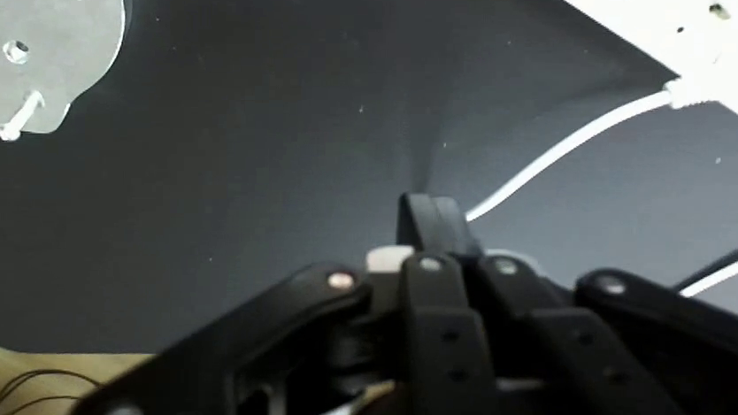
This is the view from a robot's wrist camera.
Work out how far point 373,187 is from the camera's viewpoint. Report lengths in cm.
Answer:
Roughly 47.7cm.
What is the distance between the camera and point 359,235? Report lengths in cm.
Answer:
Point 359,235 sits about 50.6cm away.
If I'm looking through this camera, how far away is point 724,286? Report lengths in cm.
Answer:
Approximately 55.4cm.
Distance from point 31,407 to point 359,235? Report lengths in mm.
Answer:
Somewhere around 1781mm.
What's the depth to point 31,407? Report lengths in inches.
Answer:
It's roughly 73.8in from the lens.
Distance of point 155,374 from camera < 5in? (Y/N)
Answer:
Y
